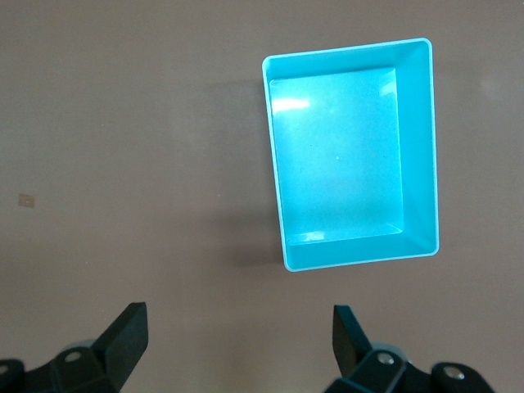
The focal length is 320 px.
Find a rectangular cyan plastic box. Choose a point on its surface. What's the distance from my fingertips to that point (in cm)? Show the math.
Where the fingertips would meet: at (243, 313), depth: about 16.4 cm
Rectangular cyan plastic box: at (352, 114), depth: about 54.7 cm
Forward = object depth - fingertip depth = 54.7 - 16.4 = 38.3 cm
Right of the fingertips: about 16.4 cm
Down from the fingertips: about -20.4 cm
Straight-line distance = sqrt(forward^2 + right^2 + down^2) = sqrt(38.3^2 + 16.4^2 + (-20.4)^2) = 46.4 cm
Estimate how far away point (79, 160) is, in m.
0.56
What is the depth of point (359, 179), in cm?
56.3
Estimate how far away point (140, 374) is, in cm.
61.8
